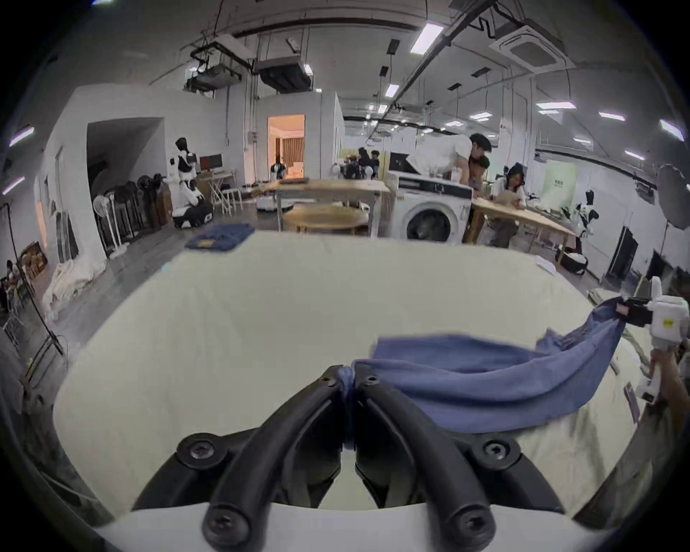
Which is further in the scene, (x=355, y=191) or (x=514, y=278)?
(x=355, y=191)

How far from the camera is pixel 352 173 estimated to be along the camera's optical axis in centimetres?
242.1

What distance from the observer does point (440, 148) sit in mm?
1513

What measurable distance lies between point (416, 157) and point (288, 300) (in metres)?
1.81

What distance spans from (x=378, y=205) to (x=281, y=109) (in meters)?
5.51

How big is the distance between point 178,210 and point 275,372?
143.01 inches

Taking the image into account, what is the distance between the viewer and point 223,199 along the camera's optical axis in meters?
3.49

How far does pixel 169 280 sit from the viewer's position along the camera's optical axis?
0.52 m

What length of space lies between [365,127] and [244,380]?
8842mm

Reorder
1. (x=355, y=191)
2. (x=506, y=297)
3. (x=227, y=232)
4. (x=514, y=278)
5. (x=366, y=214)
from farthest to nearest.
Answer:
1. (x=366, y=214)
2. (x=355, y=191)
3. (x=227, y=232)
4. (x=514, y=278)
5. (x=506, y=297)

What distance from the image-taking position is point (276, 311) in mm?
451

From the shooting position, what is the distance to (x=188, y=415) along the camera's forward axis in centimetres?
21.2

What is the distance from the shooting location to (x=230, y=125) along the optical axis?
3968 mm

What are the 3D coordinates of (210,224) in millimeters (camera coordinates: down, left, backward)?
(-879, 2258, -2875)

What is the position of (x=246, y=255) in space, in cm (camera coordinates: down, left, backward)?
(-7.8, 36.0, -69.2)

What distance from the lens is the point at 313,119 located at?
4.62 meters

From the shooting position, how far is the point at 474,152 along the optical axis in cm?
146.8

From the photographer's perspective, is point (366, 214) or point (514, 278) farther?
point (366, 214)

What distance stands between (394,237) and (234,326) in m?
1.24

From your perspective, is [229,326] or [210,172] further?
[210,172]

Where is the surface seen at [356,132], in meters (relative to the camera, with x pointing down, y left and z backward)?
(-5.660, -0.452, -6.771)

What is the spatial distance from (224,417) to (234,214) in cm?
395.4

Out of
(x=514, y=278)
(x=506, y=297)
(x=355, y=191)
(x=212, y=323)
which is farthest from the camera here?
(x=355, y=191)
